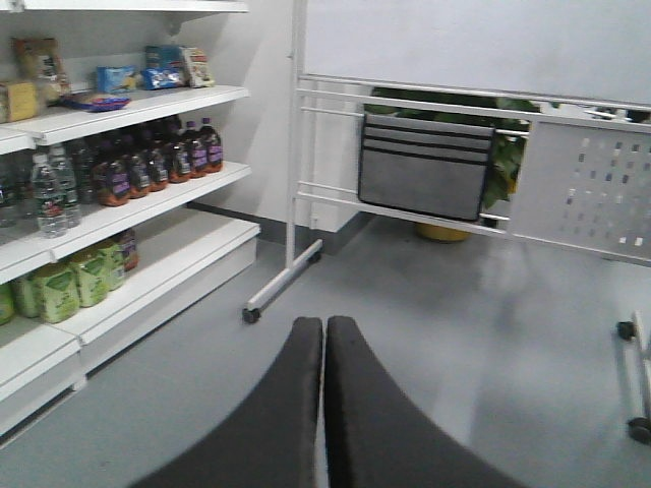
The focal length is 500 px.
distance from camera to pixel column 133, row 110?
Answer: 143.1 cm
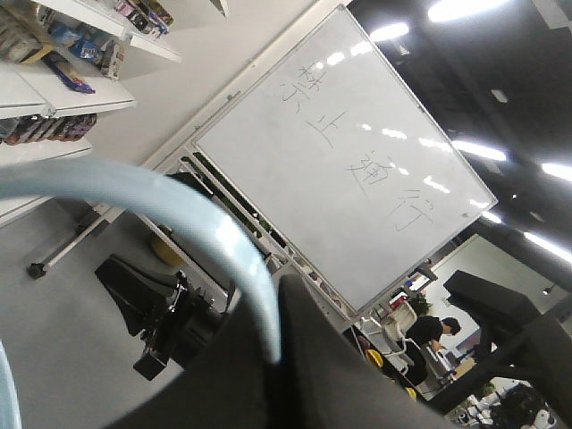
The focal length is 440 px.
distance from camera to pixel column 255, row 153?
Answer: 199.9 cm
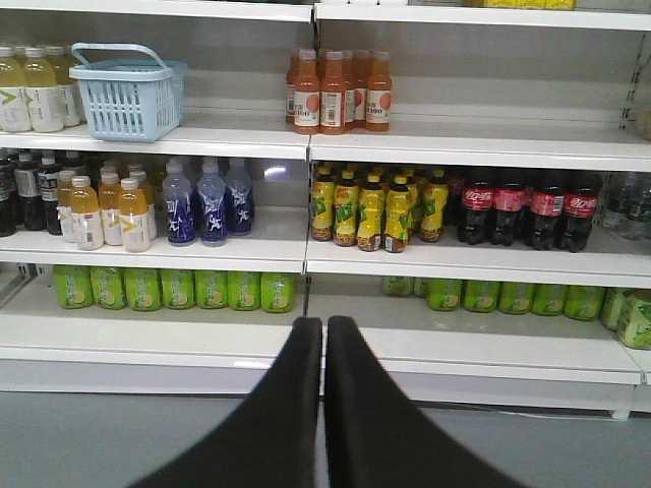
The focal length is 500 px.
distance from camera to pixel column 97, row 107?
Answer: 109.1 cm
